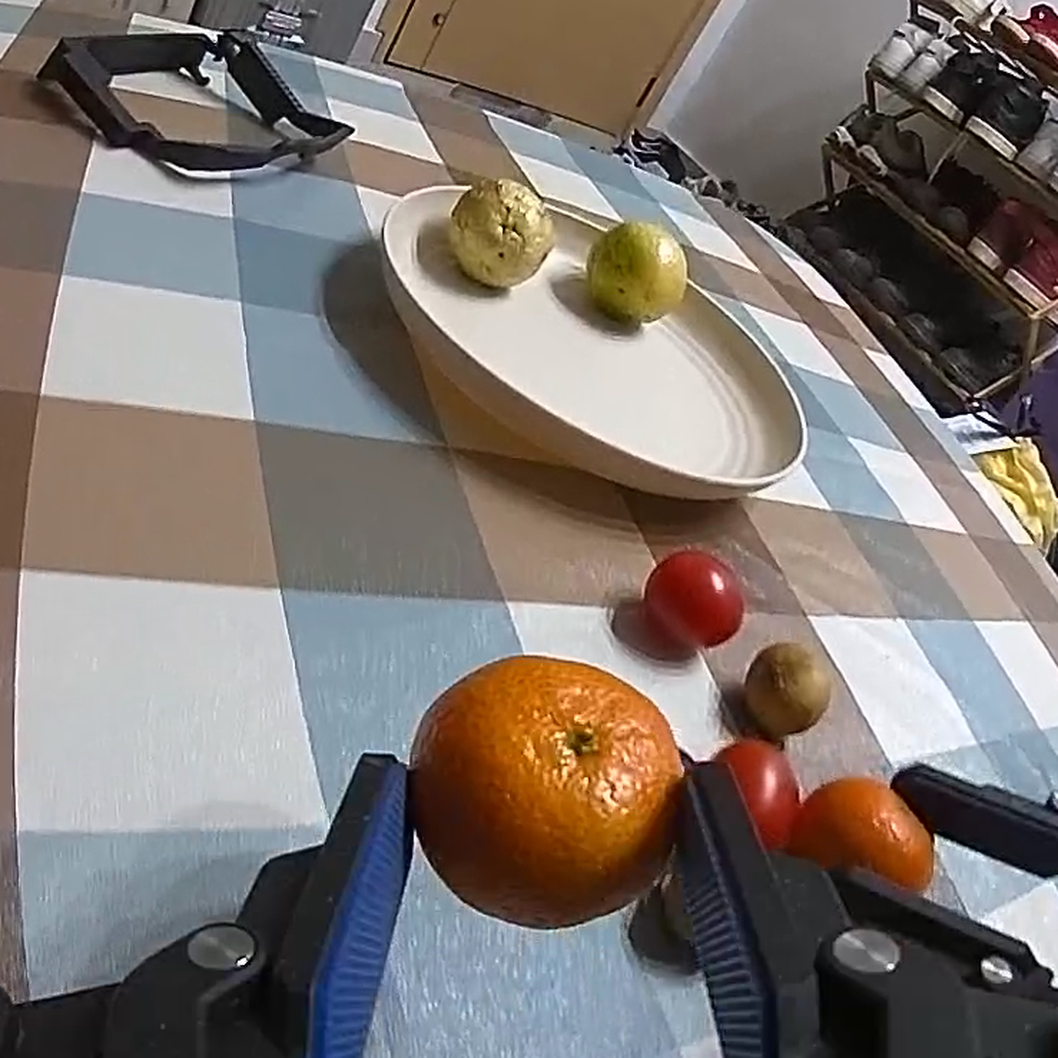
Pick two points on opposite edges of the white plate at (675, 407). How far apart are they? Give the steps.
Physical size ≈ 20.0 cm
Edge pixels: (394, 209), (778, 479)
Apparent size = √((778 − 394)² + (479 − 209)²) = 469 px
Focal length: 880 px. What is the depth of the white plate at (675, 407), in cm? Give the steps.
Depth = focal length × physical size / apparent size = 880 × 20.0 / 469 = 37.5 cm
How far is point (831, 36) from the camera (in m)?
2.125
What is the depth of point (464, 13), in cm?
214.2
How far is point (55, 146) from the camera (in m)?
0.310
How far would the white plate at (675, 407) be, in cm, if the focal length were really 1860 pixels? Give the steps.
Depth = focal length × physical size / apparent size = 1860 × 20.0 / 469 = 79.3 cm
